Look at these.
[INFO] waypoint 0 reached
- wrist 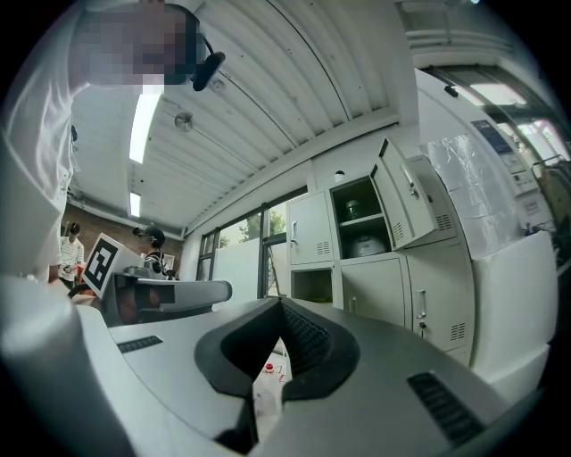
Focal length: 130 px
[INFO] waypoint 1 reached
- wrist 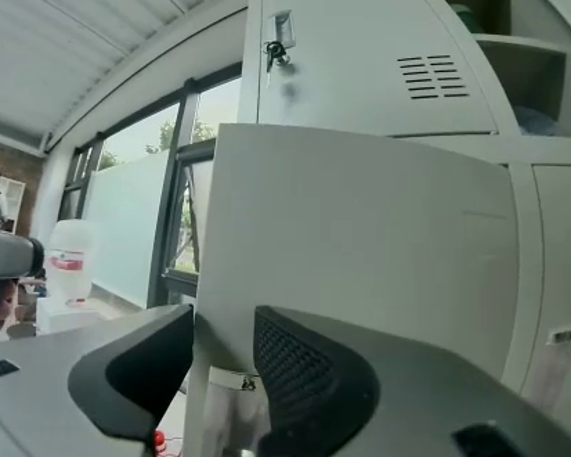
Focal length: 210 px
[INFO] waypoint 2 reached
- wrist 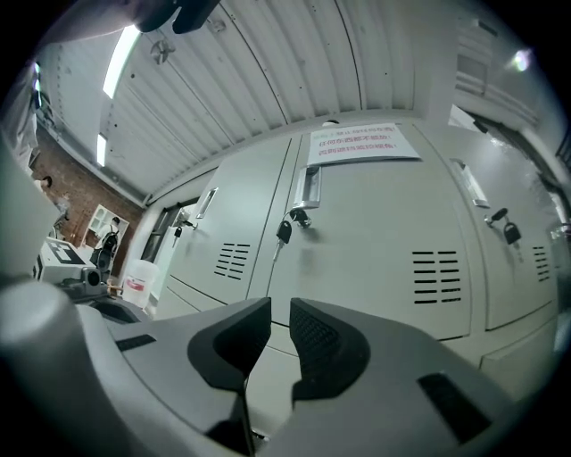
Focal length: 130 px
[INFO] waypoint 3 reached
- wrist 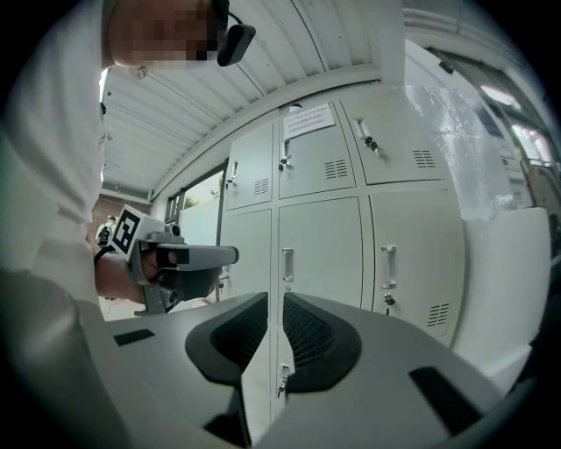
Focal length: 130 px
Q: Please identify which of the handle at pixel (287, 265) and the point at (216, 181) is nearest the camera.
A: the handle at pixel (287, 265)
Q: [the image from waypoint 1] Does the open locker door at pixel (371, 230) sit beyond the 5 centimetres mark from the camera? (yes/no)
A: yes
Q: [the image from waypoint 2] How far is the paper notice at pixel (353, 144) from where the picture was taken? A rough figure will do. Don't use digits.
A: twenty-three centimetres
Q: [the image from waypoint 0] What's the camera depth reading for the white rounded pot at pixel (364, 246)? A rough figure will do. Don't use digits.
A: sixty-nine centimetres
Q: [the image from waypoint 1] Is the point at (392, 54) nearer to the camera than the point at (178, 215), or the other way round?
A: the point at (392, 54)
